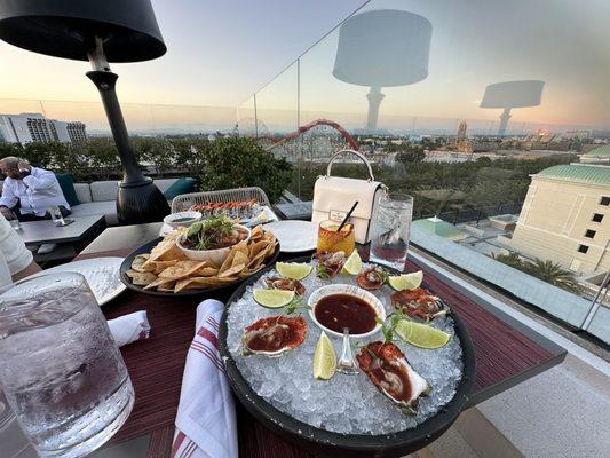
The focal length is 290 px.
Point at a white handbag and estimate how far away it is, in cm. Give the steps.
Position in the image: (346, 197)
Edges: (329, 162), (370, 238)
Size in the image = √((370 - 329)² + (238 - 162)²) = 86 px
Physical size ≈ 21.1 cm
Depth = focal length × physical size / size in the image = 290 × 21.1 / 86 = 71.2 cm
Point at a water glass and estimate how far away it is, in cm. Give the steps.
Position in the image: (391, 230)
Edges: (387, 265), (396, 194)
Size in the image = √((396 - 387)² + (265 - 194)²) = 72 px
Physical size ≈ 14.2 cm
Depth = focal length × physical size / size in the image = 290 × 14.2 / 72 = 57.2 cm
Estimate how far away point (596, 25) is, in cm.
62.8
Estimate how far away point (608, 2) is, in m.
0.603
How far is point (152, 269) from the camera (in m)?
0.524
